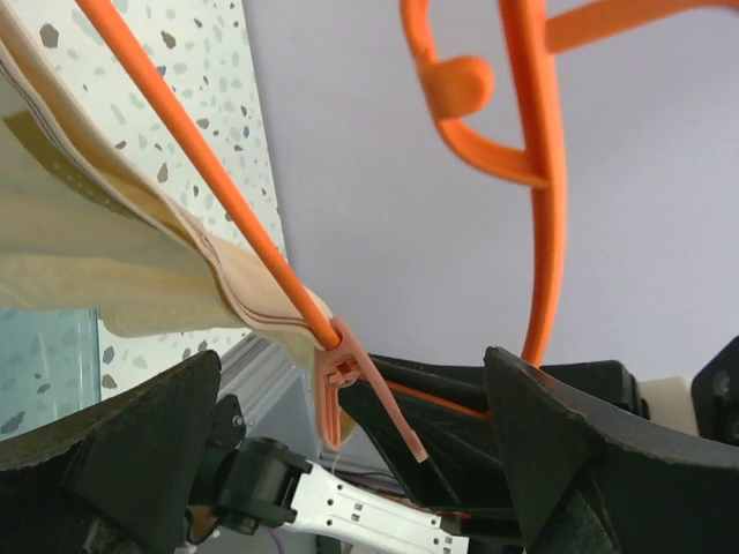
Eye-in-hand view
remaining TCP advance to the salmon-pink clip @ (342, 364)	0.8 in
